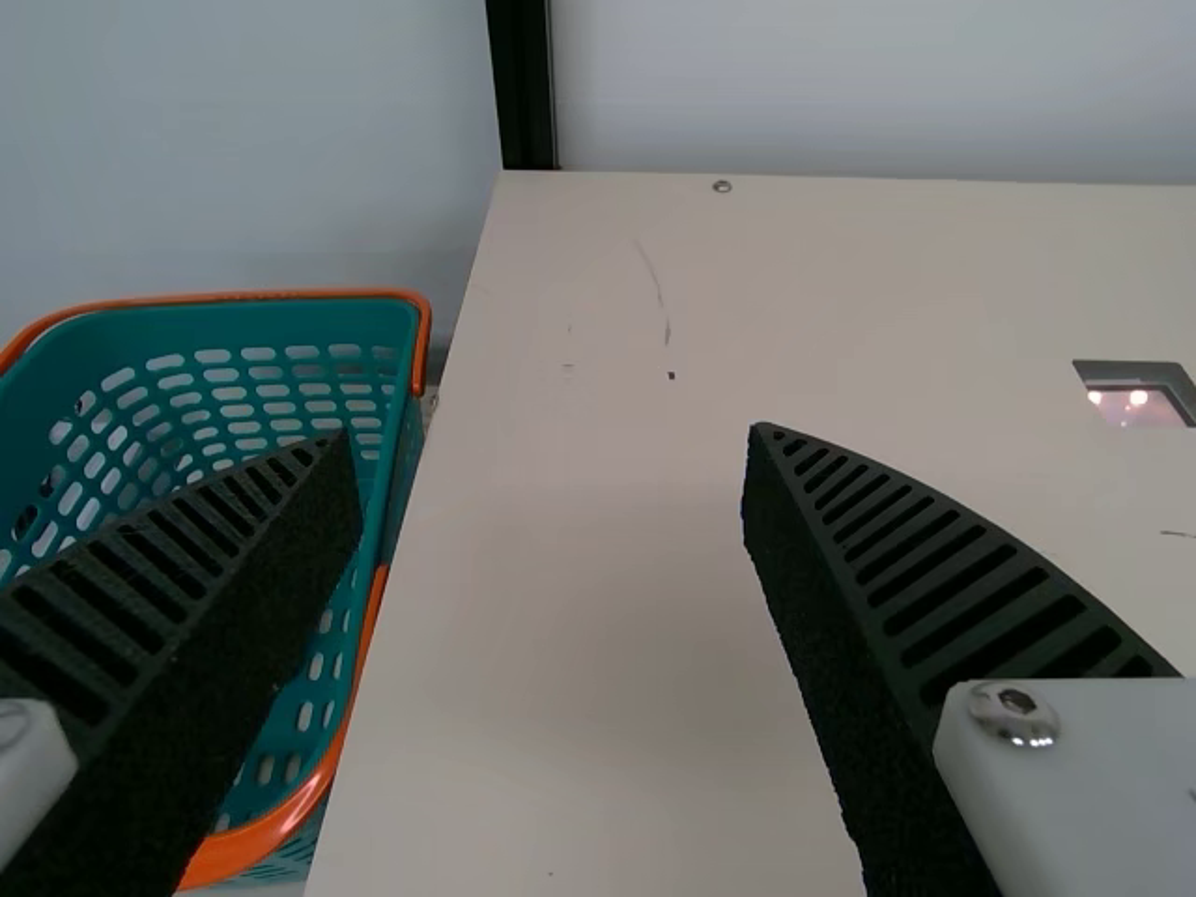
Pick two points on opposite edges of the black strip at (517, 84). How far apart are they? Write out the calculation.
Actual size ≈ 4.0 cm
Edges: (496, 86), (552, 83)
Size in pixels = √((552 - 496)² + (86 - 83)²) = 56 px
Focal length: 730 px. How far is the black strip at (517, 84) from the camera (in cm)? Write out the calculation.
Depth = focal length × actual size / size in pixels = 730 × 4.0 / 56 = 52.1 cm
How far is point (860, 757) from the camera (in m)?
0.09
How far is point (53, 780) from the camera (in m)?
0.06
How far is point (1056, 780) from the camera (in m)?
0.06
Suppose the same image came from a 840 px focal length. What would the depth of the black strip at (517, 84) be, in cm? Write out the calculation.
Depth = focal length × actual size / size in pixels = 840 × 4.0 / 56 = 60.0 cm
